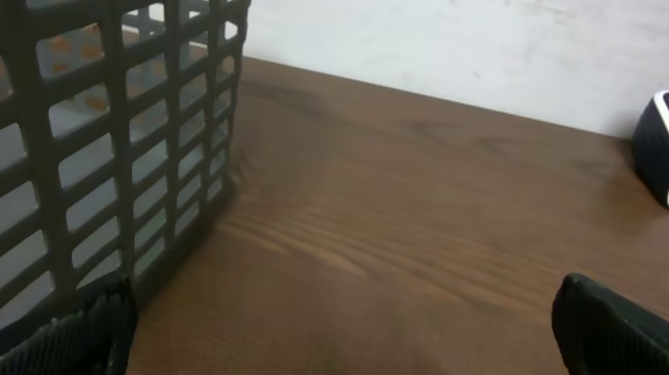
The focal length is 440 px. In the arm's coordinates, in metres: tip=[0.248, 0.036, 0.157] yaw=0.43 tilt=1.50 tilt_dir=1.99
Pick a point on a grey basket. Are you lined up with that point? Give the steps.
Grey basket: pixel (56, 136)
Spot straight below the gripper: below the picture
Error right in the picture ≈ -0.100 m
Error up in the picture ≈ 0.070 m
Picture right, in the arm's axes = (cos(yaw), sin(yaw)) = (cos(0.43), sin(0.43)) = (0.909, 0.417)
Picture up, in the arm's axes = (-sin(yaw), cos(yaw)) = (-0.417, 0.909)
Move = error right · picture right + error up · picture up = -0.100 · (0.909, 0.417) + 0.070 · (-0.417, 0.909) = (-0.120, 0.022) m
Goal = tip + move = (0.248, 0.036) + (-0.120, 0.022) = (0.128, 0.058) m
Distance to move = √((-0.120)² + 0.022²) = 0.122 m
Lined up (within 0.02 m)? 0.122 ≥ 0.02, so no
